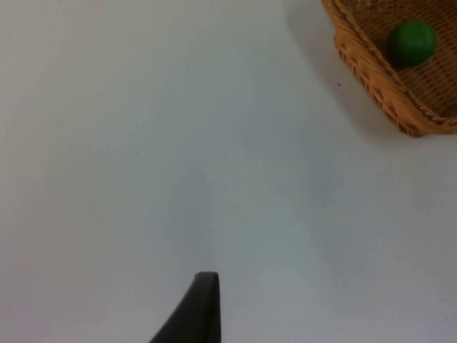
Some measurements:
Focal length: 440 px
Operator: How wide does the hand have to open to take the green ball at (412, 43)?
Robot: 4.3 cm.
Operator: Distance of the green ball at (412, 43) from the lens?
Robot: 40.5 cm.
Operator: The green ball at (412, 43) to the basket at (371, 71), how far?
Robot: 5.2 cm.
